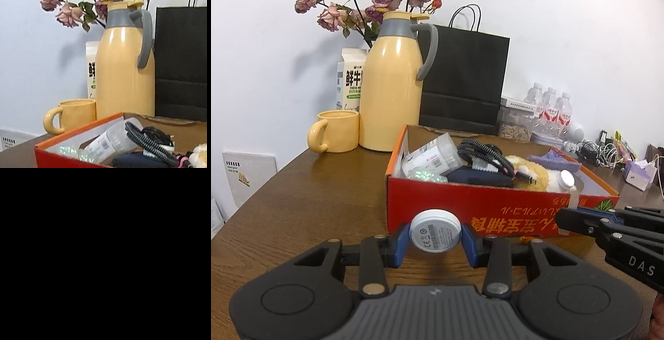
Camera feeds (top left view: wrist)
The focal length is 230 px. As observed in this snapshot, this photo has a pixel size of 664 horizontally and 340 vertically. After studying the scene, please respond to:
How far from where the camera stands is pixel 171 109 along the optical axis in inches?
22.99

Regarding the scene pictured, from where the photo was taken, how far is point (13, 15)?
43.83 inches

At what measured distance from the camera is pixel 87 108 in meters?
0.55

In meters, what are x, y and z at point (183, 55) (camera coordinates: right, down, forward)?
(0.195, -0.078, 0.568)

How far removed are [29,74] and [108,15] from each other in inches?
25.49

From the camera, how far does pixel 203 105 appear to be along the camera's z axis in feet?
1.75

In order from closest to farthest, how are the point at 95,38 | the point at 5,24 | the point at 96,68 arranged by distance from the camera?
the point at 96,68
the point at 95,38
the point at 5,24

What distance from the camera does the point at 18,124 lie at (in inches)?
45.71

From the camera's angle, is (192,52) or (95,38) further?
(95,38)

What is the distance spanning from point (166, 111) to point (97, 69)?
0.692 ft

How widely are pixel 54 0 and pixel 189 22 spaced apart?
410 mm

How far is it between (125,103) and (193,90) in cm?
18.2

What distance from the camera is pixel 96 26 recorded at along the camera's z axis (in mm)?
846

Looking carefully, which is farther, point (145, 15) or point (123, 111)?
point (123, 111)

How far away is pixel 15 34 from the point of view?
3.648ft

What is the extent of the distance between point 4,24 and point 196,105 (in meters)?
1.06

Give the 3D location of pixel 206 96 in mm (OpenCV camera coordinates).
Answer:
(247, 21, 530)

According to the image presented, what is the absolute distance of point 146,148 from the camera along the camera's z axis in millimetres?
249

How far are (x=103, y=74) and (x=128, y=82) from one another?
6.3 centimetres

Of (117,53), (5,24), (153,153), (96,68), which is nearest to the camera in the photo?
(153,153)

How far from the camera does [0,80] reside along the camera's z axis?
47.97 inches

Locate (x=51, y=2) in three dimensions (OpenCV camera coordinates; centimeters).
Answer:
(-16.7, -26.8, 71.1)

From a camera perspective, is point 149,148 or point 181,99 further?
point 181,99
